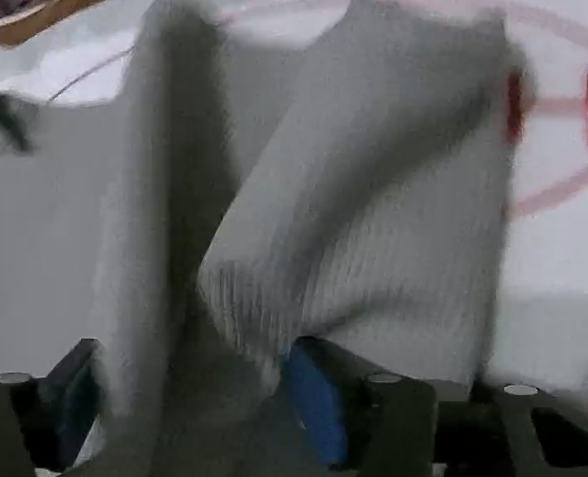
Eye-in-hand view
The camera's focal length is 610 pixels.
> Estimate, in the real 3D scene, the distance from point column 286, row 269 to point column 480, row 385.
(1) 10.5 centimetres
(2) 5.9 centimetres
(2)
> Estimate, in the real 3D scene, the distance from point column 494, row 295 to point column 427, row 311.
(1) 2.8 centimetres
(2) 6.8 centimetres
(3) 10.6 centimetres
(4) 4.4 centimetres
(1)
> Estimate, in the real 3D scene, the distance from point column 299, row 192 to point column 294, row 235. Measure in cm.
1.0 centimetres
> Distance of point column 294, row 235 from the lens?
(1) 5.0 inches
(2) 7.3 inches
(1)
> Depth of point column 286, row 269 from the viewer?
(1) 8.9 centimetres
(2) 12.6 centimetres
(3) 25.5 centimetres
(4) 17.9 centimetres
(2)
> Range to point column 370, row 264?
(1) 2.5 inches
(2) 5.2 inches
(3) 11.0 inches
(2)
